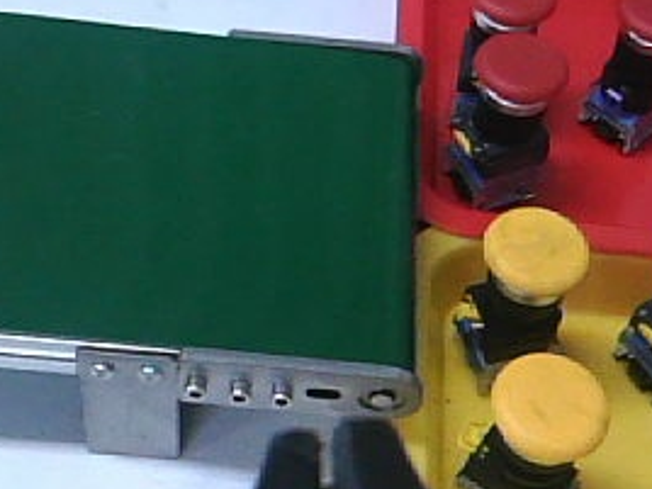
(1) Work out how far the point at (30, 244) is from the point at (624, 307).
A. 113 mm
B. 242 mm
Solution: B
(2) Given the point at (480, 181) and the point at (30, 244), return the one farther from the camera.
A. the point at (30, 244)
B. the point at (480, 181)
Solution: B
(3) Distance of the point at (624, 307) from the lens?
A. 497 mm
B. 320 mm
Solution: A
